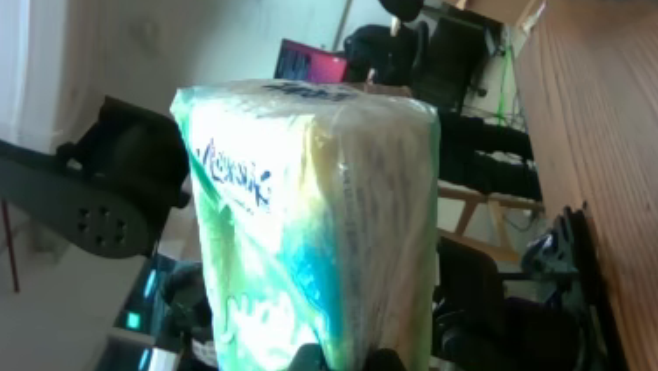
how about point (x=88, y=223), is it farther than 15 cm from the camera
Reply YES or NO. YES
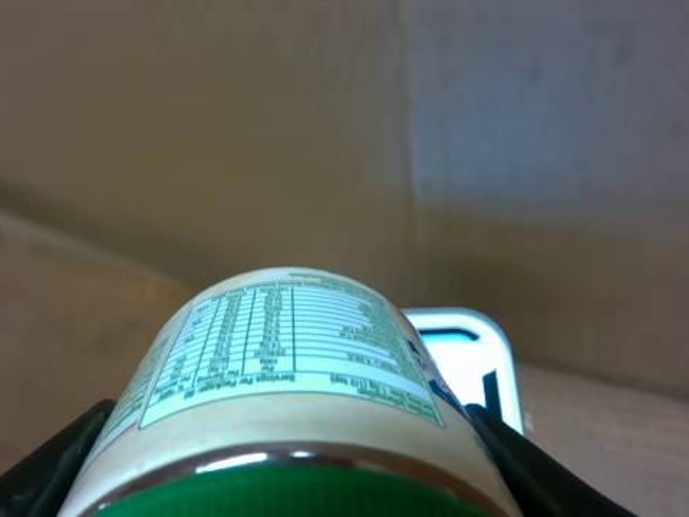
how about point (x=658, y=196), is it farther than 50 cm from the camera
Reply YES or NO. NO
